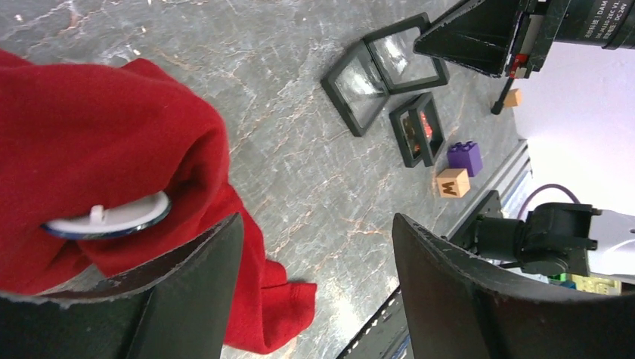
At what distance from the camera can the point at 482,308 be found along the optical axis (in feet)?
0.215

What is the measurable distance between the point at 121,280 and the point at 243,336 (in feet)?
0.458

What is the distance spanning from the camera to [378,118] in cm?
35.6

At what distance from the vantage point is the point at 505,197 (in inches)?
23.49

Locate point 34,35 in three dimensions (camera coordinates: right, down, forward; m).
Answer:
(-0.147, -0.075, 0.171)

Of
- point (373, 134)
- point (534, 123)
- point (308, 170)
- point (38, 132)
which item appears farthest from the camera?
point (534, 123)

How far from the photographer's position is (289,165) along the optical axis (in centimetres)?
27.7

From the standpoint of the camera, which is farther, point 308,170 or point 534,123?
point 534,123

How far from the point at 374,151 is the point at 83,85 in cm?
27.6

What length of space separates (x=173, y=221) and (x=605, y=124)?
0.733 meters

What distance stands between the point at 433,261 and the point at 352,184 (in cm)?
23.5

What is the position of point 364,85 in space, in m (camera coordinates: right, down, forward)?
(0.049, -0.098, 0.339)

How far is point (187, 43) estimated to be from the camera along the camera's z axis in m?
0.222

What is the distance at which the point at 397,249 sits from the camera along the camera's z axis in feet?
0.450

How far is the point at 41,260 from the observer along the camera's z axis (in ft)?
0.491

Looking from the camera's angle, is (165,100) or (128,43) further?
(128,43)

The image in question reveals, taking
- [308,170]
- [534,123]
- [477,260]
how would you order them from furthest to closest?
1. [534,123]
2. [308,170]
3. [477,260]

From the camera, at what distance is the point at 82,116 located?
0.114 meters

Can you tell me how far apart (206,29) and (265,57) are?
4.9cm

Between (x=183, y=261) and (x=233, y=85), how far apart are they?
0.181 m

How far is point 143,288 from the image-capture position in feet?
0.230

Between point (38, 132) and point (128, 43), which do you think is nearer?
point (38, 132)

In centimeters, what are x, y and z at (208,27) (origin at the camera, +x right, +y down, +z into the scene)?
(-7.7, -10.8, 23.2)
